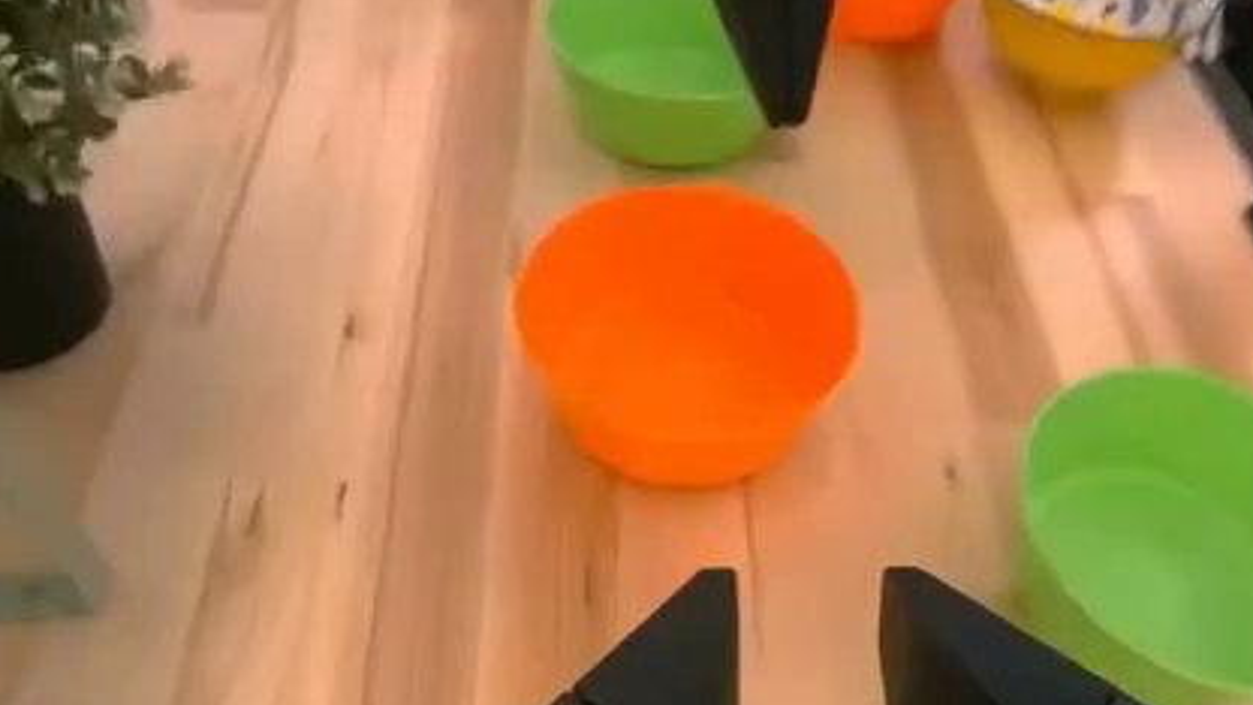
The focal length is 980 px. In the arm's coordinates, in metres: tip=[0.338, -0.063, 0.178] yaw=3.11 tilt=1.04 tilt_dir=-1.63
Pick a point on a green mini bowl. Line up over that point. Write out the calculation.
Green mini bowl: at (1206, 534)
Where the gripper would land: below the picture
Gap right in the picture ≈ 0.171 m
Gap up in the picture ≈ 0.147 m
Picture right, in the arm's axes = (cos(yaw), sin(yaw)) = (cos(3.11), sin(3.11)) = (-1.000, 0.032)
Picture up, in the arm's axes = (-sin(yaw), cos(yaw)) = (-0.032, -1.000)
Move = gap right · picture right + gap up · picture up = 0.171 · (-1.000, 0.032) + 0.147 · (-0.032, -1.000) = (-0.176, -0.142) m
New position = tip + move = (0.338, -0.063) + (-0.176, -0.142) = (0.162, -0.205) m
Length of the move = √((-0.176)² + (-0.142)²) = 0.226 m
Lined up before moving (within 0.02 m)? 0.226 ≥ 0.02, so no
